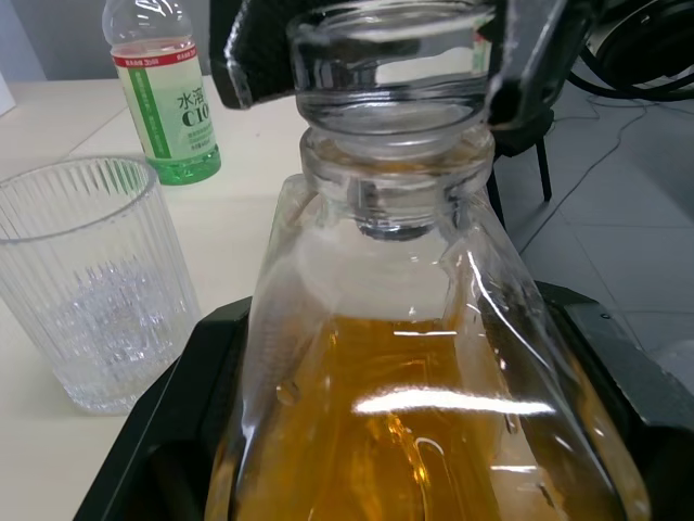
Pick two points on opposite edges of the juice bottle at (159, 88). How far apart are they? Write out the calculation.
Real size ≈ 5.9 cm
Edge pixels: (126, 97), (202, 78)
Apparent size = √((202 - 126)² + (97 - 78)²) = 78 px
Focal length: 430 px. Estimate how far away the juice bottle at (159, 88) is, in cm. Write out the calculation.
Depth = focal length · real size / apparent size = 430 · 5.9 / 78 = 32.5 cm
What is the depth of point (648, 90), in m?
0.267
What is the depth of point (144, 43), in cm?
30.6
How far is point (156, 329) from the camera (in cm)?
17.6
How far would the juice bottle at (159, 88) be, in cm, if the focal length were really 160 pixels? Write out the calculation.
Depth = focal length · real size / apparent size = 160 · 5.9 / 78 = 12.1 cm
